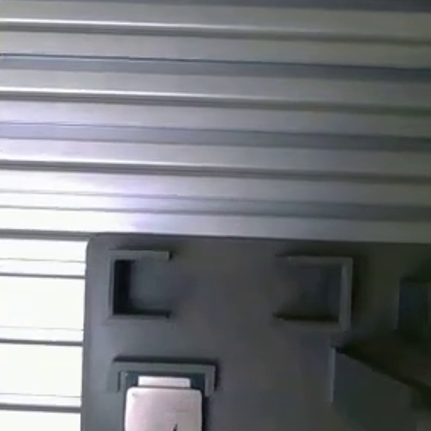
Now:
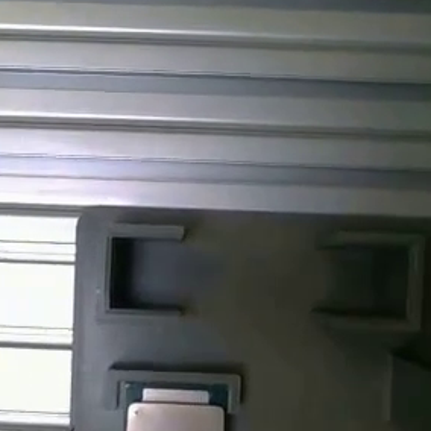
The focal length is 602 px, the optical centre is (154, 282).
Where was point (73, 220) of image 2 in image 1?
[83, 244]
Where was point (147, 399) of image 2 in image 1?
[142, 385]
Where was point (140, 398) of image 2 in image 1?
[136, 384]
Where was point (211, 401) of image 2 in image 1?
[192, 386]
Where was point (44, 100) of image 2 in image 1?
[60, 148]
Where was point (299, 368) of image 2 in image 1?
[262, 360]
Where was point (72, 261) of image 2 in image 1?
[82, 276]
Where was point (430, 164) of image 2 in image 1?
[366, 199]
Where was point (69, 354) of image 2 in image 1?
[80, 349]
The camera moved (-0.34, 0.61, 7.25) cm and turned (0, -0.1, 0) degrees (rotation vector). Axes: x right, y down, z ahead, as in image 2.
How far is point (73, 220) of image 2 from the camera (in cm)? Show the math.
Match in image 1: (83, 244)
Lens distortion: small
With the camera's turn undone = (83, 244) rotated by (0, 0.1, 0) degrees = (84, 244)
Parallax in y = 244 - 220 = 24 px
Pixels from centre = 244 - 282 = -38 px
Depth = (focal length × move down - pixels from centre × move ahead) / parallax = (602 × 0.61 - (-38) × 7.25) / 24 = (367.22 - (-275.5)) / 24 = 642.72 / 24 = 26.8 cm
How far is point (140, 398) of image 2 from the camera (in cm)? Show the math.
Match in image 1: (136, 384)
Lens distortion: small
With the camera's turn undone = (136, 384) rotated by (0, 0.1, 0) degrees = (137, 384)
Parallax in y = 384 - 398 = -14 px
Pixels from centre = 384 - 282 = 102 px
Depth = (focal length × move down - pixels from centre × move ahead) / parallax = (602 × 0.61 - 102 × 7.25) / (-14) = (367.22 - 739.5) / (-14) = -372.28 / (-14) = 26.6 cm
